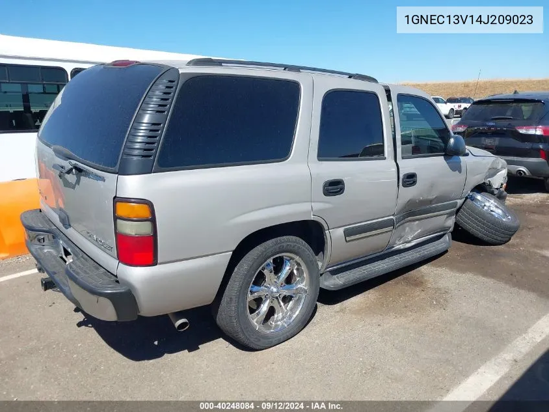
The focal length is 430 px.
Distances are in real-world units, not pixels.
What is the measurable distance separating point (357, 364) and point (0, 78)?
22.9ft

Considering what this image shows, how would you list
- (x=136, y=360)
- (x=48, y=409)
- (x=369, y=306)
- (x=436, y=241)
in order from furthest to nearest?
1. (x=436, y=241)
2. (x=369, y=306)
3. (x=136, y=360)
4. (x=48, y=409)

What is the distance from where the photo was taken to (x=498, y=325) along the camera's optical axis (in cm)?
351

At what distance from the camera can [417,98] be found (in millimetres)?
4181

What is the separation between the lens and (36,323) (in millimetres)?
3438

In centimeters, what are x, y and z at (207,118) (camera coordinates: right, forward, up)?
(-41, 263, 53)

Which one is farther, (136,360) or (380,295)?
(380,295)

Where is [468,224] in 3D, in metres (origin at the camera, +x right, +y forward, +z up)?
(2.28, 5.09, -0.21)

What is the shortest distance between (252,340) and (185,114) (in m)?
1.59

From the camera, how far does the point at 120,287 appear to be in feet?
8.01

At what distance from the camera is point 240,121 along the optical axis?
2793 millimetres

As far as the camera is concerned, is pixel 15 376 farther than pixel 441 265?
No

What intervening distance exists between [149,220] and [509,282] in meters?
3.70

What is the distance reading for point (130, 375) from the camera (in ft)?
9.30

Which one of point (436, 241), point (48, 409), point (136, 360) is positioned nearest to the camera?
point (48, 409)

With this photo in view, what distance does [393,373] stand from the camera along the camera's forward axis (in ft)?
9.49

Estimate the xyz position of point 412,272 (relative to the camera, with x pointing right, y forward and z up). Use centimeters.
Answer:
(146, 458, -70)

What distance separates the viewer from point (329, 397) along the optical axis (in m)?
2.66

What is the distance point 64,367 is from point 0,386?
0.36m

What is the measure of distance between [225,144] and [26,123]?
602cm

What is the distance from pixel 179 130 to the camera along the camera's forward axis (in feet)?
8.25

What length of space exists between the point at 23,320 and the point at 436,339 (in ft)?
10.7

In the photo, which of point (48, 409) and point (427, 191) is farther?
point (427, 191)
